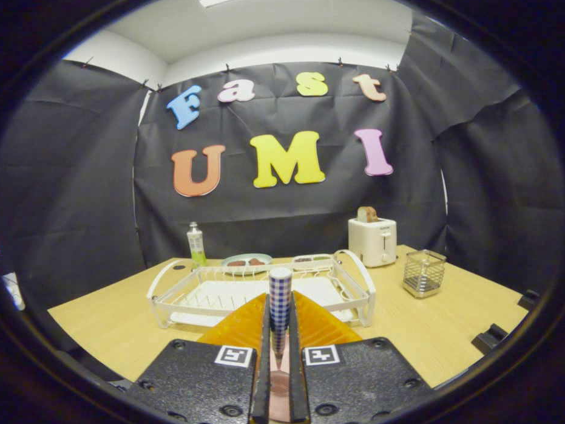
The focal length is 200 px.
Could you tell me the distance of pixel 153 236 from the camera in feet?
2.97

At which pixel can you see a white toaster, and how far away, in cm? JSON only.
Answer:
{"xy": [372, 242], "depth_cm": 56.8}

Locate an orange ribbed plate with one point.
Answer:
(318, 325)

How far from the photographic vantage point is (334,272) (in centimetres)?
52.6

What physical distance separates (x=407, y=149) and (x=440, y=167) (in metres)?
0.25

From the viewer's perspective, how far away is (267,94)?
0.95 metres

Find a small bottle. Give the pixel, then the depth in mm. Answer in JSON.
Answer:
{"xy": [196, 245], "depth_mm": 670}

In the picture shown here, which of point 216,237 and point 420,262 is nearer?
point 420,262

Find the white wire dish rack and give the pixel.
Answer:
[360,284]

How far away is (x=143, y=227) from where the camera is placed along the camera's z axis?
0.90 meters

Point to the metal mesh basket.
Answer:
(424,273)

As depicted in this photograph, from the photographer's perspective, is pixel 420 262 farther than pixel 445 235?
No

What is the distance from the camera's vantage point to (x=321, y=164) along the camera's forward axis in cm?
92.6

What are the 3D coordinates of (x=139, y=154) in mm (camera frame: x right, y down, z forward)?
(-866, -409, 903)

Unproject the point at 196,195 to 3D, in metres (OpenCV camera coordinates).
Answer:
(-0.433, -0.099, 0.924)

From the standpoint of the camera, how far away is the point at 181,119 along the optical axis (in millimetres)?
940

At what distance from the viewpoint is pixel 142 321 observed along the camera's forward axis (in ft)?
0.90

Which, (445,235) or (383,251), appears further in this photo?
(445,235)

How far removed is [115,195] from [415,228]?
1615 millimetres

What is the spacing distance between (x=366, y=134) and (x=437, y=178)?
0.51 metres

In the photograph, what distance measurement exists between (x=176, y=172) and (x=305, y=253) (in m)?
0.83

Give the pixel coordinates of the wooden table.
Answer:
[432,333]

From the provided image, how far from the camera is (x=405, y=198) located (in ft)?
2.90
